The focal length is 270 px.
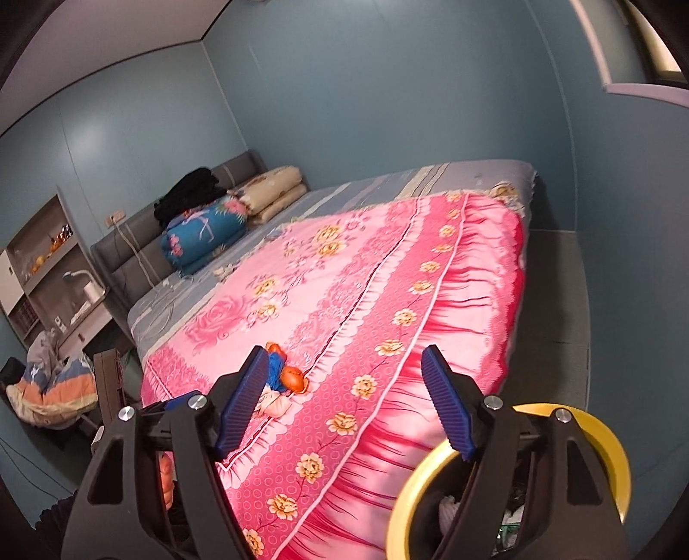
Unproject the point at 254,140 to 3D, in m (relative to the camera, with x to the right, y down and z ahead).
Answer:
(-0.913, -1.390, 2.263)

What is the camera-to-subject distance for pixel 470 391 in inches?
3.39

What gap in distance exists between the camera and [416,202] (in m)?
0.918

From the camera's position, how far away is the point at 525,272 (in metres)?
0.517

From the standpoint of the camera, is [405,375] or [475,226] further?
[475,226]

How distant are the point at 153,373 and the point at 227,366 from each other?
41.1 centimetres

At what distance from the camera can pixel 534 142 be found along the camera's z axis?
1.027 m

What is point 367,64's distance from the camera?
1.272 m

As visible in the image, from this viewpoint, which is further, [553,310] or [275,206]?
[275,206]

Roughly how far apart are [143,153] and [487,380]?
265.7cm

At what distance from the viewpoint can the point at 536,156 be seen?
1.068m

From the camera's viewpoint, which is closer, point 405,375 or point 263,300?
point 405,375

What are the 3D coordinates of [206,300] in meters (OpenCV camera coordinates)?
(-0.641, 0.093, 1.097)

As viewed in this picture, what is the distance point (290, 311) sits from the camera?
2.445ft

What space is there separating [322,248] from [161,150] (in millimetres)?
2002

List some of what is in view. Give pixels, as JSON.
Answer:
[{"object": "bin", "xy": [603, 435]}]

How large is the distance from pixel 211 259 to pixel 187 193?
1.666 ft

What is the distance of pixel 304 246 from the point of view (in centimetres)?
110.6
